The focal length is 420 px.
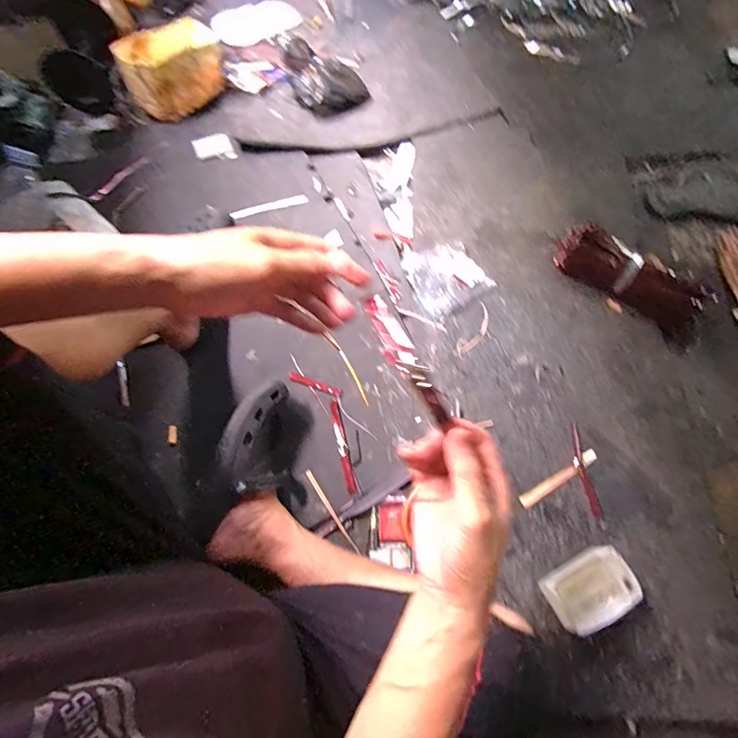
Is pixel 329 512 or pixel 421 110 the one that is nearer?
pixel 329 512

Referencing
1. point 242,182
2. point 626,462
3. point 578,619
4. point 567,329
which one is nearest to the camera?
point 578,619

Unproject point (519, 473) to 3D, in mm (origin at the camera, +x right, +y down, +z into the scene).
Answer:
(227, 157, 632)

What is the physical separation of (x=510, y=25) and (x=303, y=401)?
1.126 metres

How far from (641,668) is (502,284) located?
592 mm

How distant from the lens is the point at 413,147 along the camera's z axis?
93.1cm

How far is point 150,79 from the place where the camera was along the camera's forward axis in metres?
0.822

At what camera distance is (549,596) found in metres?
0.556

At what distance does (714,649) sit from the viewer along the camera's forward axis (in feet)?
1.725

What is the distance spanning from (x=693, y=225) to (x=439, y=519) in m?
0.878

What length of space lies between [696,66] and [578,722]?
1.417 m

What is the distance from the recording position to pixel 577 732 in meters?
0.540

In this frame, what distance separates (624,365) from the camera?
0.702 meters

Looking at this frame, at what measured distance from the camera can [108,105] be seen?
89.0cm

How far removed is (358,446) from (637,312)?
0.549 meters

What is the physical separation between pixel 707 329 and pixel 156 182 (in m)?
1.066

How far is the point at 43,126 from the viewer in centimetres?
82.7

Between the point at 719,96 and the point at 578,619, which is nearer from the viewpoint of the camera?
the point at 578,619

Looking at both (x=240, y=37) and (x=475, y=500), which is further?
(x=240, y=37)

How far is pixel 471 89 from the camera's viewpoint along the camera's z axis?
97.1 cm

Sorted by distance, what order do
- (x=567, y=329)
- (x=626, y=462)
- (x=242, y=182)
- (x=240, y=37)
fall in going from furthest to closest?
(x=240, y=37) → (x=242, y=182) → (x=567, y=329) → (x=626, y=462)

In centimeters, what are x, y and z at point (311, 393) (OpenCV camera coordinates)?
(-9.4, 4.0, 68.7)

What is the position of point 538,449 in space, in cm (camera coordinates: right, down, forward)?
(26.1, 12.4, 64.8)
